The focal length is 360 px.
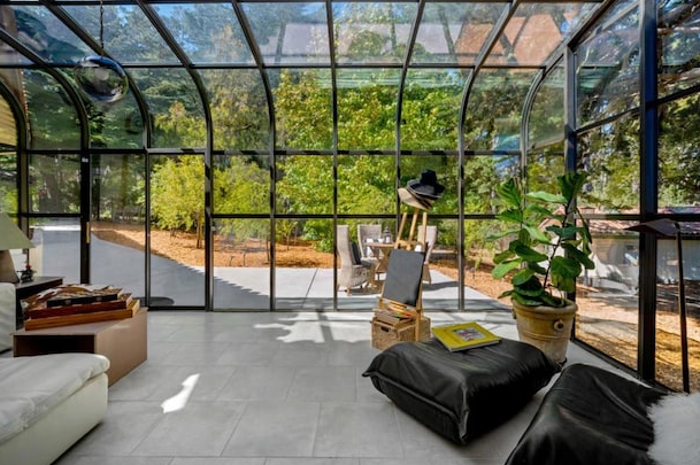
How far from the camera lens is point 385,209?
5.62m

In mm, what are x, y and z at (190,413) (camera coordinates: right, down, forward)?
(-1182, 1345, 2651)

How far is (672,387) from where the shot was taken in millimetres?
3061

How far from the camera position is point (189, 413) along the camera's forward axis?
2651 millimetres

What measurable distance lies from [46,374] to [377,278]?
14.4ft

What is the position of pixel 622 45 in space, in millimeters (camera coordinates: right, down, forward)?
(2762, -1898, 3653)

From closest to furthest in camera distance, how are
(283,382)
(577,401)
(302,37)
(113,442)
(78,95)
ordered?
(577,401) → (113,442) → (283,382) → (302,37) → (78,95)

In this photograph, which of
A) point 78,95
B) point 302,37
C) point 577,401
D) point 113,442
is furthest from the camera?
point 78,95

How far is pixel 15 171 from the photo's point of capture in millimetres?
5332

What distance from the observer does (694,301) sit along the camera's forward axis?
9.54 ft

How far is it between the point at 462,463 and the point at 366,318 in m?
3.12

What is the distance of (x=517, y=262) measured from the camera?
12.6ft

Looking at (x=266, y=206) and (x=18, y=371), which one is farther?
(x=266, y=206)

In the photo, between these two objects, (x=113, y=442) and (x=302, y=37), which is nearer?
(x=113, y=442)

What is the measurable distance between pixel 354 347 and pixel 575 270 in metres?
2.42

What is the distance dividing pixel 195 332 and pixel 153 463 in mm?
2604

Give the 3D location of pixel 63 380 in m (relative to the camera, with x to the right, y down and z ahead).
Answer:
(-1.69, 0.88, 2.12)

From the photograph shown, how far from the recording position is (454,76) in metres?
5.33

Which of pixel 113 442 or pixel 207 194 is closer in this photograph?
pixel 113 442

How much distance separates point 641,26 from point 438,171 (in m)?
2.86

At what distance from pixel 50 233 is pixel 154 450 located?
489cm

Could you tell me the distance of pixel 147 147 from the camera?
5.57 m

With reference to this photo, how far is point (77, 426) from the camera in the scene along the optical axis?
7.29 feet
